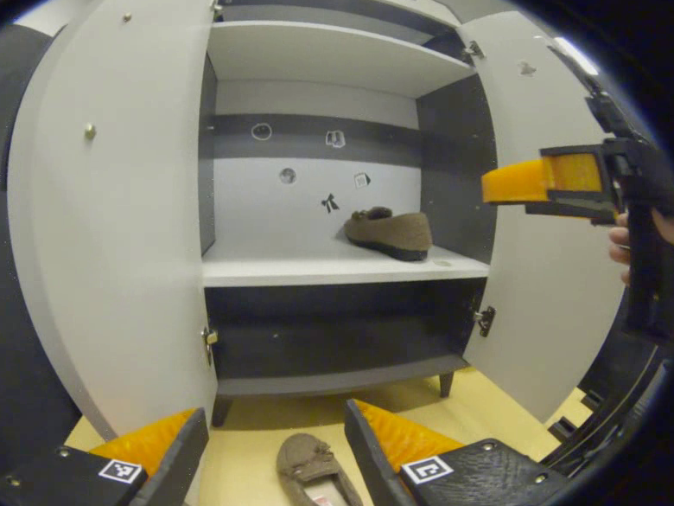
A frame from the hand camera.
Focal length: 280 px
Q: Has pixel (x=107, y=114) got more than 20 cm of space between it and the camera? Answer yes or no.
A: No.
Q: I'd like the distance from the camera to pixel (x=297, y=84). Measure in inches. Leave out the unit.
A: 20.9
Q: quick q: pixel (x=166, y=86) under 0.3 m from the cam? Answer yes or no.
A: Yes.
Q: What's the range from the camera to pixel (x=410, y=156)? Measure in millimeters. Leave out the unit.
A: 634
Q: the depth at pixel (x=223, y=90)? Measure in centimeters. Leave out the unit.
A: 49.0
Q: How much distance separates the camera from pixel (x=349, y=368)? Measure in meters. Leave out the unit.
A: 0.429
